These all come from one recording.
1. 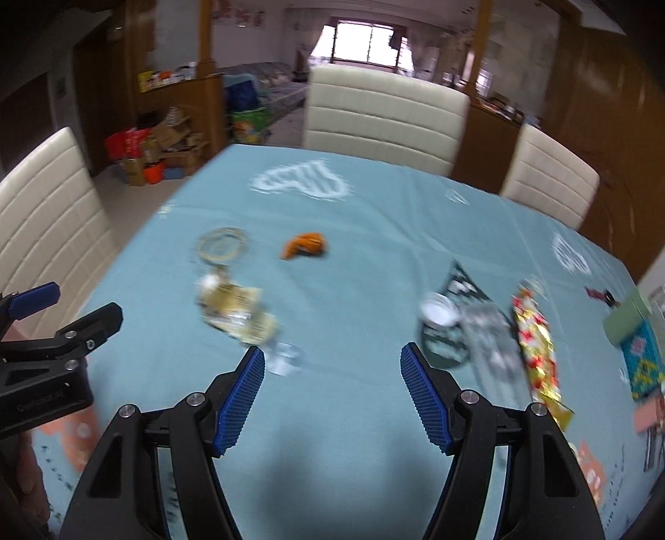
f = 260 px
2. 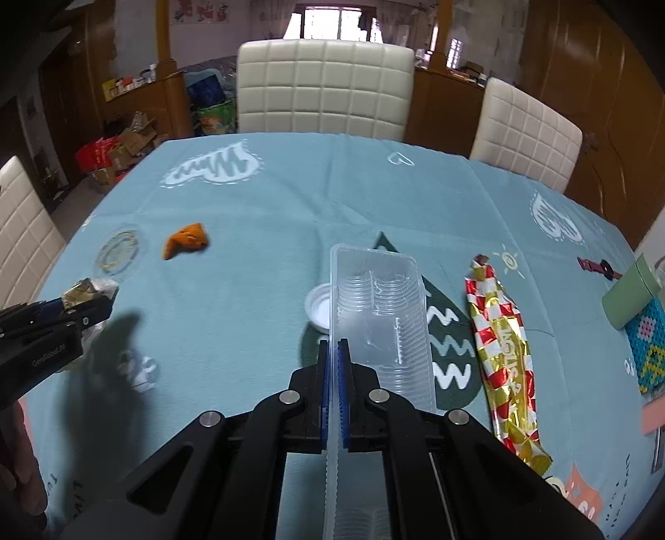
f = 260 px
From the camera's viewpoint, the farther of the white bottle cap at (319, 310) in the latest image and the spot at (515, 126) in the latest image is the spot at (515, 126) in the latest image.
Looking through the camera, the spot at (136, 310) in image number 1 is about 0.221 metres away.
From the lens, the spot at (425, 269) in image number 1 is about 0.300 metres away.
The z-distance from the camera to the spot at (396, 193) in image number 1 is 0.408 metres.
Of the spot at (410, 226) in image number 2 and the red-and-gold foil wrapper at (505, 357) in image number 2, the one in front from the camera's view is the red-and-gold foil wrapper at (505, 357) in image number 2.
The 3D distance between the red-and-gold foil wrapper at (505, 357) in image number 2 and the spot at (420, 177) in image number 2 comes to 0.278 metres.
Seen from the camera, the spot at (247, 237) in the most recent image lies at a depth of 0.239 metres.
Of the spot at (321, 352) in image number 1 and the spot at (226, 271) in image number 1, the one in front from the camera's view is the spot at (321, 352) in image number 1.
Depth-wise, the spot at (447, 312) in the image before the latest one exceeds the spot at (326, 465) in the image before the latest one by 0.094 metres.
